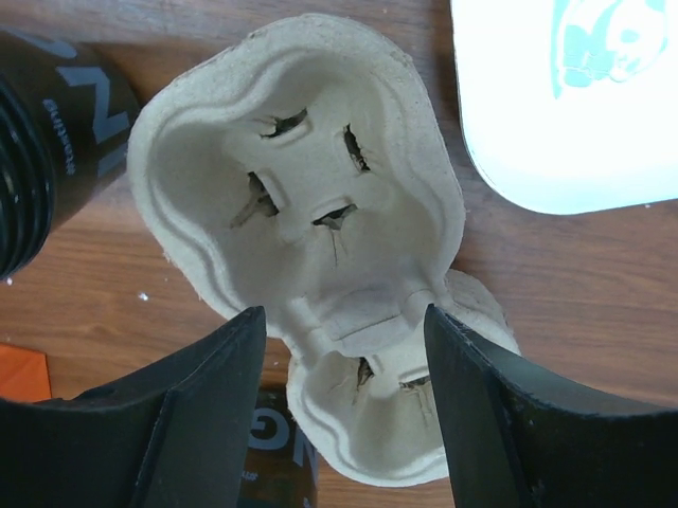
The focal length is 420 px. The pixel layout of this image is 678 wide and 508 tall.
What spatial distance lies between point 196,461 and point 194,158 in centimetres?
10.8

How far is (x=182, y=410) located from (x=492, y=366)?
0.062 m

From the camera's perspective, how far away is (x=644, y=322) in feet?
0.812

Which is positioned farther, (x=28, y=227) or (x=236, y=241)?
(x=236, y=241)

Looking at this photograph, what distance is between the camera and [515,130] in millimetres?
188

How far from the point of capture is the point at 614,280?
23.6 cm

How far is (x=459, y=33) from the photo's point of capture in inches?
6.03

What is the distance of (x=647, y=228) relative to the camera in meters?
0.221

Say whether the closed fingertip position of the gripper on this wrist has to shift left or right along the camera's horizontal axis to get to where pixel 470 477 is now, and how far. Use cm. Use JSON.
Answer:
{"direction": "right", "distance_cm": 2.9}

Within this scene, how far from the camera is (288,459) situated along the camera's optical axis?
9.01 inches

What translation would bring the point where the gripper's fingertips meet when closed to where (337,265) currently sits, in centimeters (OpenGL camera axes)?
(-0.3, 1.6, -2.4)

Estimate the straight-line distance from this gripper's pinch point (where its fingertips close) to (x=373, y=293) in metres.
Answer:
0.019

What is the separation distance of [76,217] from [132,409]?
22.0 cm

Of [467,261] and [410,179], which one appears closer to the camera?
[410,179]

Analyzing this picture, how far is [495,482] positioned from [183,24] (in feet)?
0.694

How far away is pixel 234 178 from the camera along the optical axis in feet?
0.565

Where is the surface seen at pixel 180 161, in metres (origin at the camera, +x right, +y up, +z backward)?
(-0.059, 0.035, -0.147)

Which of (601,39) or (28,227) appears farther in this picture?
(601,39)

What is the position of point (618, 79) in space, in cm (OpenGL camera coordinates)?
(12.2, 8.1, -18.5)

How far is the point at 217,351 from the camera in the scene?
9.7 centimetres

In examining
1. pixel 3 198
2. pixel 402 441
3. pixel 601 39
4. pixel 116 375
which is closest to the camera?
pixel 3 198

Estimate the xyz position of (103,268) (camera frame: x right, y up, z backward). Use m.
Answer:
(-0.147, -0.005, -0.248)

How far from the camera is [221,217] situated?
0.526ft

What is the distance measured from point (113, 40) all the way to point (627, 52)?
0.762ft

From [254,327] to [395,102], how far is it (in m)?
0.082

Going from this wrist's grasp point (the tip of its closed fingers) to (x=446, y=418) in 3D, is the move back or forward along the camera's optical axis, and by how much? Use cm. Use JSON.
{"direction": "back", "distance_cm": 3.4}

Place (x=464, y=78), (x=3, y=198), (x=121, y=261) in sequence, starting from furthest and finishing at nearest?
(x=121, y=261) > (x=464, y=78) > (x=3, y=198)
